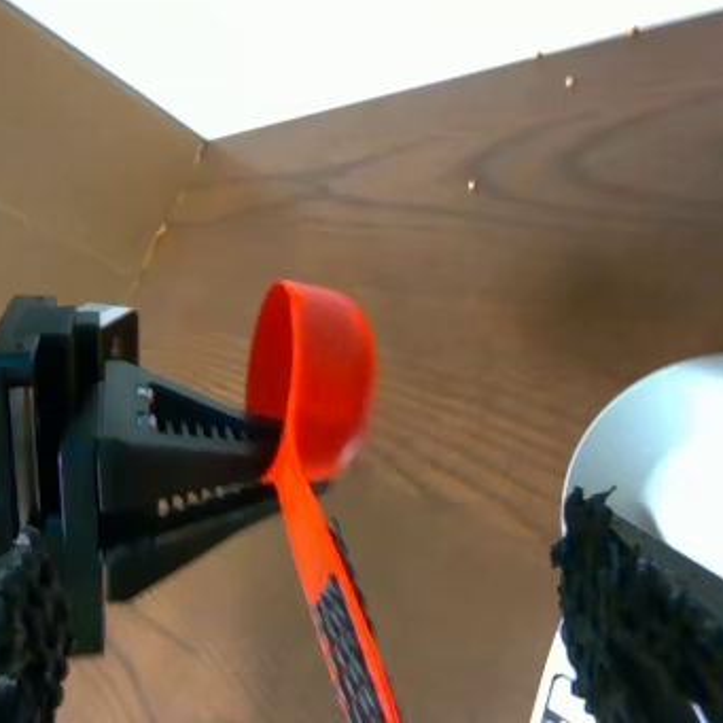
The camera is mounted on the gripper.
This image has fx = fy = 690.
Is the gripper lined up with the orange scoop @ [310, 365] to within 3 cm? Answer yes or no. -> Yes
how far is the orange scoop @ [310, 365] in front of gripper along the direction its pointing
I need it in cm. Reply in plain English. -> In the gripper's forward direction, the gap from the tips to the orange scoop @ [310, 365] measures 9.4 cm.
